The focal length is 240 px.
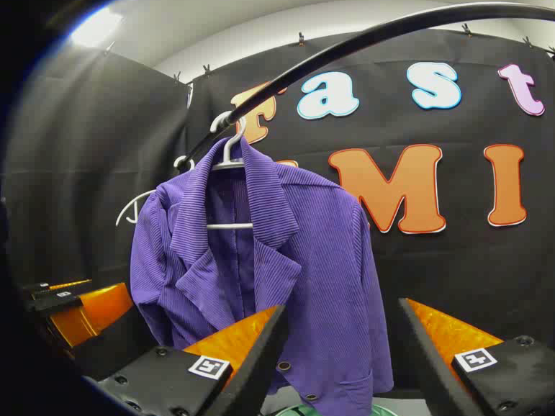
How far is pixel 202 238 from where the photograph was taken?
329 mm

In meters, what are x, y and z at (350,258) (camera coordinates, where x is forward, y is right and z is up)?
(0.298, 0.097, -0.079)

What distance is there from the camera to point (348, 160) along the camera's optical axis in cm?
72.3

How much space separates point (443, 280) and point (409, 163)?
1.554ft

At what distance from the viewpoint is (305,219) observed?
32.0 cm

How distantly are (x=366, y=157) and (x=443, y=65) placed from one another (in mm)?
584

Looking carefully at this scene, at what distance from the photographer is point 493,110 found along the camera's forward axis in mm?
489

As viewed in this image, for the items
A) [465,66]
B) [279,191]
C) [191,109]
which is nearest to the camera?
[279,191]

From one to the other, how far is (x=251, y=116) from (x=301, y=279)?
80.5 cm

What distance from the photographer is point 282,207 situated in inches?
12.23

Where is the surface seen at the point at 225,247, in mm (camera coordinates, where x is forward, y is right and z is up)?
(372, -87, -72)

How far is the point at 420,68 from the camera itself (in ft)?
2.02

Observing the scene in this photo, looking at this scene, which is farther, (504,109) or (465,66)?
(465,66)

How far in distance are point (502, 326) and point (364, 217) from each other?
89.6cm

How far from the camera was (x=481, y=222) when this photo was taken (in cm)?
53.5

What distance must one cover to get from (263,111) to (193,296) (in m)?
0.82

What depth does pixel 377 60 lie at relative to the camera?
688 millimetres

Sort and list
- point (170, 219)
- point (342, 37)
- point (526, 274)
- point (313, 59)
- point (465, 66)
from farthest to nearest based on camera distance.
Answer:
point (342, 37) > point (465, 66) > point (526, 274) > point (170, 219) > point (313, 59)

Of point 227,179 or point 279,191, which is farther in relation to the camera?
point 227,179

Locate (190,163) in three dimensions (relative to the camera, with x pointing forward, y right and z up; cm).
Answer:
(59.3, -24.3, 13.5)

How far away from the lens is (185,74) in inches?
38.89

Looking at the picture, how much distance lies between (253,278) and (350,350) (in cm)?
21.5

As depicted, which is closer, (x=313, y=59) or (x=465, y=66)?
(x=313, y=59)
